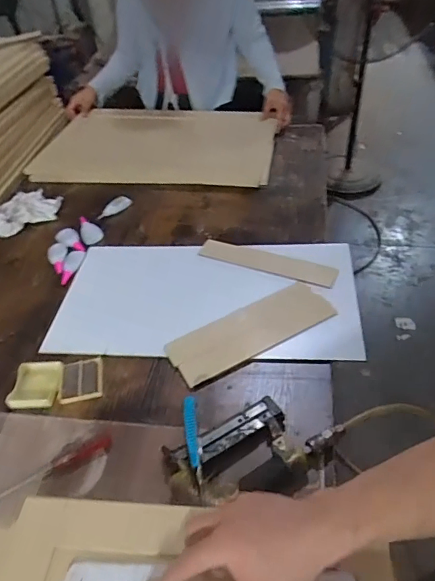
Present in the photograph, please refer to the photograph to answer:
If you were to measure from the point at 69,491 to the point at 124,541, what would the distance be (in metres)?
0.18

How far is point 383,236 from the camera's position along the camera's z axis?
232.8 centimetres

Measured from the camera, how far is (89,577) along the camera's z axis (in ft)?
1.45

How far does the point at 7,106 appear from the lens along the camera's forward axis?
1.30m

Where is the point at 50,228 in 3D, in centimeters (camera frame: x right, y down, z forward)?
(-40.1, -14.8, 107.5)

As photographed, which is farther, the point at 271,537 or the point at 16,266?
the point at 16,266

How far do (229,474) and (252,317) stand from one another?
0.930ft

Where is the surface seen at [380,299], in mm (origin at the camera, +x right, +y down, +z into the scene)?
(716, 40, 1964)

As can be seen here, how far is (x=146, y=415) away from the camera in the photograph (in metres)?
0.73

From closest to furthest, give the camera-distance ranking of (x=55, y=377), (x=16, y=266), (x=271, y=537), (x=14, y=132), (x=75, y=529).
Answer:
(x=271, y=537)
(x=75, y=529)
(x=55, y=377)
(x=16, y=266)
(x=14, y=132)

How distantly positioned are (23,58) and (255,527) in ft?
4.44

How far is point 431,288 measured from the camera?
206.4cm

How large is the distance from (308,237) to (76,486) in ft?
2.34

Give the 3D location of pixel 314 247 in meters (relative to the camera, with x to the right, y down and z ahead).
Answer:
(0.204, -0.089, 0.933)

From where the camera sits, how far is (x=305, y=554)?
15.09 inches

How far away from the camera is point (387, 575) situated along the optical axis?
41.3 centimetres

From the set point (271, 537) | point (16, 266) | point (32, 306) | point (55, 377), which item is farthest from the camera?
point (16, 266)

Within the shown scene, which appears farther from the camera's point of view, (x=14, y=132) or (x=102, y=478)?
(x=14, y=132)

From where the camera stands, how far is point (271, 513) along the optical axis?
0.40 meters

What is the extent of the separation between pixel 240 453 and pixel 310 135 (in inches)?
41.58

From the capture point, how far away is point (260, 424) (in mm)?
638

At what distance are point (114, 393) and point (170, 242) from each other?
40.6 cm

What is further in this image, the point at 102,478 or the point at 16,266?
the point at 16,266
